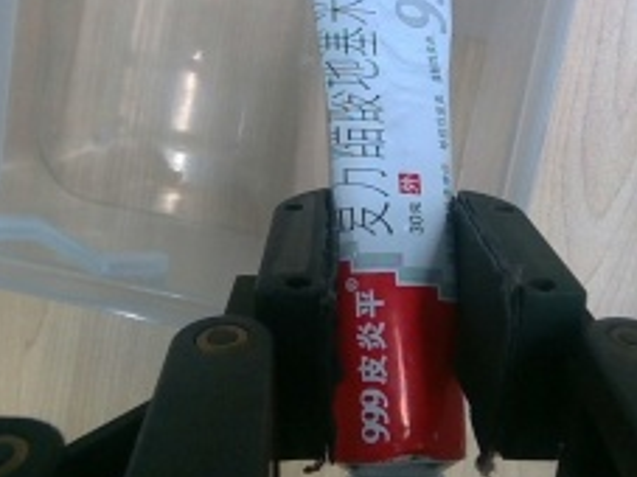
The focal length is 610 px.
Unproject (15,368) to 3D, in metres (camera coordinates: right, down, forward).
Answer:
(-0.138, 0.060, 0.283)

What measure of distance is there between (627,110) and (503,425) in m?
0.188

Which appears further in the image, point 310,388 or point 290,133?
point 290,133

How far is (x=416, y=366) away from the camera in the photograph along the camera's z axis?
0.305 feet

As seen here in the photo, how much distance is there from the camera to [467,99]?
0.768 feet

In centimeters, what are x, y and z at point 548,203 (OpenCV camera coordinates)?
(9.0, -1.4, 23.6)

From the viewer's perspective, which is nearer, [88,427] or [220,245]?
[220,245]

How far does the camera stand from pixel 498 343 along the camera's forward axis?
0.079 m

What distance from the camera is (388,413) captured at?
0.299 ft

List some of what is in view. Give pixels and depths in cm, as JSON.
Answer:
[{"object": "red-and-white ointment tube", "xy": [380, 141], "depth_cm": 9.7}]

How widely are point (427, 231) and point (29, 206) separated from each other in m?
0.223

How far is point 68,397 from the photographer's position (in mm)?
282

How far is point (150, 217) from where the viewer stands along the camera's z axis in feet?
0.857

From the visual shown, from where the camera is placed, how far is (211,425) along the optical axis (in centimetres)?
6.0

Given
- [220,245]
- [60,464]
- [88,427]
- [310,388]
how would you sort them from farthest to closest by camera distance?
[88,427], [220,245], [310,388], [60,464]

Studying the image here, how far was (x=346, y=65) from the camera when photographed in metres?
0.097

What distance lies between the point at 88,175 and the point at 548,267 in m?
0.225

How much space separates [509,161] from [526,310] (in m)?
0.173
